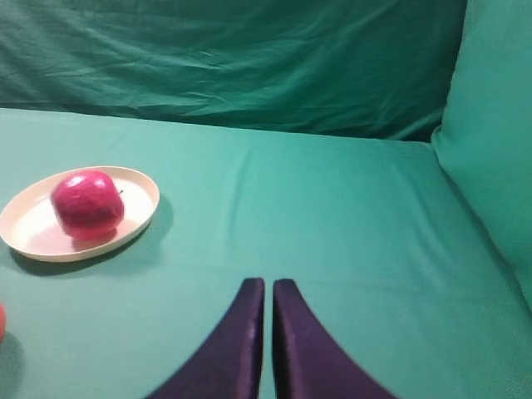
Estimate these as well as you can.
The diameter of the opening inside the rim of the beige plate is 17.7cm.
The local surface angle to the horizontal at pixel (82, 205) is 61°.
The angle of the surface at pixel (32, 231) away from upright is 89°.
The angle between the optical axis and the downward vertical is 54°.
